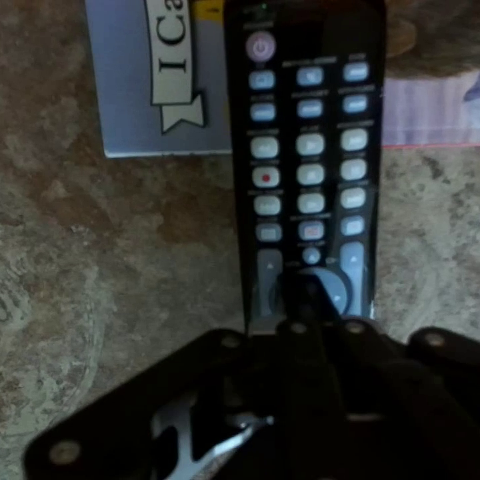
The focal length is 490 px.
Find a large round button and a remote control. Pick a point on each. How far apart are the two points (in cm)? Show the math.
Large round button: pixel (259, 42), depth ≈ 14.0 cm
Remote control: pixel (304, 44), depth ≈ 13.9 cm
Offset in the image plane ≈ 1.3 cm
Depth offset = 14.0 - 13.9 = 0.1 cm
Straight-line distance = sqrt(offset in the image plane^2 + depth offset^2) = sqrt(1.3^2 + 0.1^2) = 1.3 cm
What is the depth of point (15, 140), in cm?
18.0
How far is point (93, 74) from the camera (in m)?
0.170
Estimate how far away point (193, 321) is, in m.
0.207
